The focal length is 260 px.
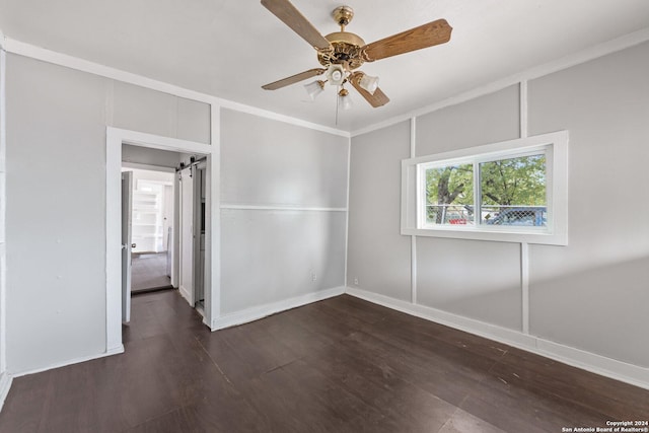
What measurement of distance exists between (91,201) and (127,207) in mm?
797

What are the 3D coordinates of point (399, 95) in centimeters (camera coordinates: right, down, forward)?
(89, -144, 313)

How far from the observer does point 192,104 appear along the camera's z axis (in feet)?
9.80

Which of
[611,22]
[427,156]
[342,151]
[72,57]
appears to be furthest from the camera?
[342,151]

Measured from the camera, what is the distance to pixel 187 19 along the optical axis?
1.91 metres

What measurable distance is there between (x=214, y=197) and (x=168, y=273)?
344cm

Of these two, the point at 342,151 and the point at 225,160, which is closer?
the point at 225,160

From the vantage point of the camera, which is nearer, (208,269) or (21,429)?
(21,429)

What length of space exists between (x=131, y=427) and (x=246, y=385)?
749mm

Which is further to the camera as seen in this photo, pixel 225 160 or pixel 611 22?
pixel 225 160

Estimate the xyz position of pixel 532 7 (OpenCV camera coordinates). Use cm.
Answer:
(142, -143, 179)

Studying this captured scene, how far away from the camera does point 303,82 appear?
285cm

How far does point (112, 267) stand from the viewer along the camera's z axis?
2.54m

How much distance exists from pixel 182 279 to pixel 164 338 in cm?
171

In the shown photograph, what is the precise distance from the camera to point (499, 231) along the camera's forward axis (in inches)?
113

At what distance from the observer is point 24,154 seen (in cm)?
218

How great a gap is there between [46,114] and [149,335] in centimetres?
236

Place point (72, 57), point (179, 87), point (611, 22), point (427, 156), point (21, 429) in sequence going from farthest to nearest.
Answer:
point (427, 156) → point (179, 87) → point (72, 57) → point (611, 22) → point (21, 429)

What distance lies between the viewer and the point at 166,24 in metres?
1.96

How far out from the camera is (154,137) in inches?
107

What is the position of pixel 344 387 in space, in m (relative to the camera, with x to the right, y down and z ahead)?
(0.16, 1.37, 2.10)

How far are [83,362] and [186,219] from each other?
85.4 inches

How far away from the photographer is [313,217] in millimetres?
4129
